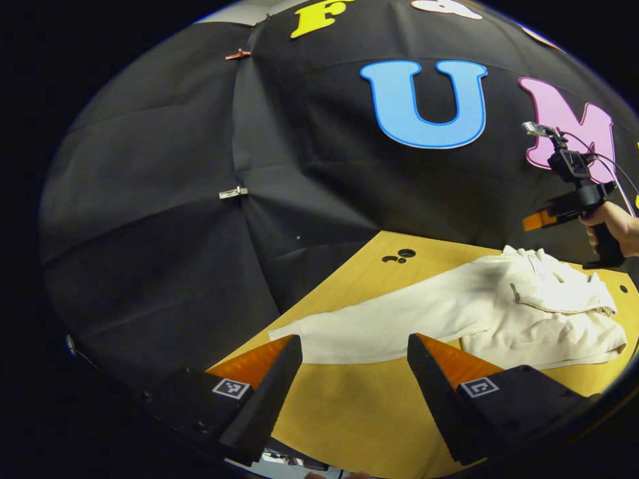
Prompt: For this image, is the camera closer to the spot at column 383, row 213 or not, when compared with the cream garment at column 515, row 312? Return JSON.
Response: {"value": false}

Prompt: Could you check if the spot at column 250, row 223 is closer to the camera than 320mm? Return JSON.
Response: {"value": false}

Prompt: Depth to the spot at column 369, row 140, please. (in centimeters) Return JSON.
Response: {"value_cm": 53.4}

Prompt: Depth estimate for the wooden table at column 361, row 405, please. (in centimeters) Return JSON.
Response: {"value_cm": 20.6}

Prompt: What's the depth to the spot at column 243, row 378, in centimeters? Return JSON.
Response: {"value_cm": 8.3}

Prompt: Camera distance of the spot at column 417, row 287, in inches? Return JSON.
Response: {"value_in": 17.0}

